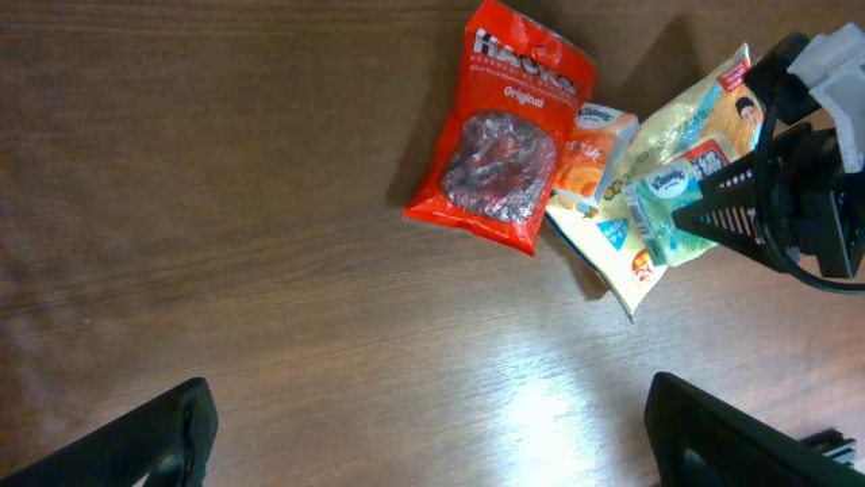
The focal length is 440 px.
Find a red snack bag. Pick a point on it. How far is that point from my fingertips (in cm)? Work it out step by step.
Where the fingertips would meet: pixel (428, 399), depth ≈ 9.5 cm
Red snack bag: pixel (527, 73), depth ≈ 31.4 cm
Ahead = object depth - fingertip depth = 31.4 - 9.5 = 21.9 cm
Right of the fingertips ≈ 6.9 cm
Down from the fingertips ≈ -15.6 cm
Total distance = sqrt(ahead^2 + right^2 + down^2) = sqrt(21.9^2 + 6.9^2 + (-15.6)^2) = 27.8 cm
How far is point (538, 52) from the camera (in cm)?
32.1
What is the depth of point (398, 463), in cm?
37.5
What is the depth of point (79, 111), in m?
0.268
